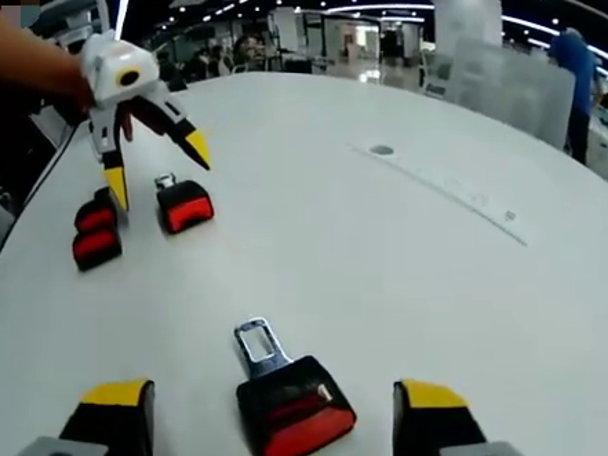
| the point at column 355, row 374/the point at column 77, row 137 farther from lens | the point at column 77, row 137 |
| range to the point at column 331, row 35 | 209.1 in |
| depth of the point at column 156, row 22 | 182.2 in |
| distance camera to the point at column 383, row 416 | 5.1 in |
